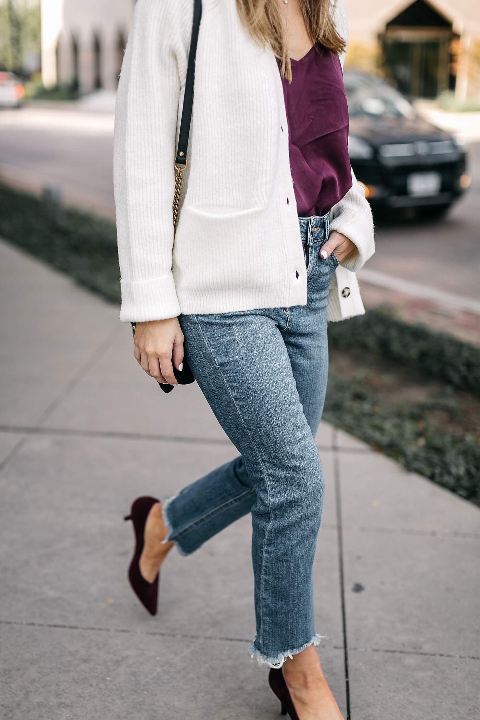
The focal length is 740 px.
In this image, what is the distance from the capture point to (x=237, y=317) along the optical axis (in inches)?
63.2

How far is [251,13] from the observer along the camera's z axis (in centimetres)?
154

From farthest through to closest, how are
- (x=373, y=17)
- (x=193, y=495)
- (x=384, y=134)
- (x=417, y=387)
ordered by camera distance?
(x=373, y=17) > (x=384, y=134) > (x=417, y=387) > (x=193, y=495)

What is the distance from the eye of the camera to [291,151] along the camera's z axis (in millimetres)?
1688

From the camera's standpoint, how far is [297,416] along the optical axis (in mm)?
1651

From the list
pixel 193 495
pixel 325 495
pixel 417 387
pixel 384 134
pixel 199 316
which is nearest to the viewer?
pixel 199 316

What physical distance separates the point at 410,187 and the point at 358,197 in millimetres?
7019

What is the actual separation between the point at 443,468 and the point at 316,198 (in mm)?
1994

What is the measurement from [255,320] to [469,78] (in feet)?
103

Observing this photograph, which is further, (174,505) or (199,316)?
(174,505)

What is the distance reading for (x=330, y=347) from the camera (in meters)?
5.09

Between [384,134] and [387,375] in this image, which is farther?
[384,134]

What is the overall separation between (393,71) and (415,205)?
932 inches

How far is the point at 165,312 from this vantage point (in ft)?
5.21

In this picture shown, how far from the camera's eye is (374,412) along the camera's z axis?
3992 millimetres

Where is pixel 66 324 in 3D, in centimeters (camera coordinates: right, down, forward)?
(-127, -26, 540)

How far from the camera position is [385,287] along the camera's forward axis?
657 cm

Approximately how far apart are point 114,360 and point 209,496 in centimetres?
268

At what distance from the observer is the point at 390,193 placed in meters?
8.45

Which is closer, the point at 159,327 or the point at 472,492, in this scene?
the point at 159,327

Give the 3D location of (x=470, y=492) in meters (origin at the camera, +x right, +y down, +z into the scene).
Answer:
(0.99, 0.57, 3.17)

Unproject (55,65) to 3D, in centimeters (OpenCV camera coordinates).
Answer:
(-1184, -1888, 4728)

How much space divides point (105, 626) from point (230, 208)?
4.76 ft
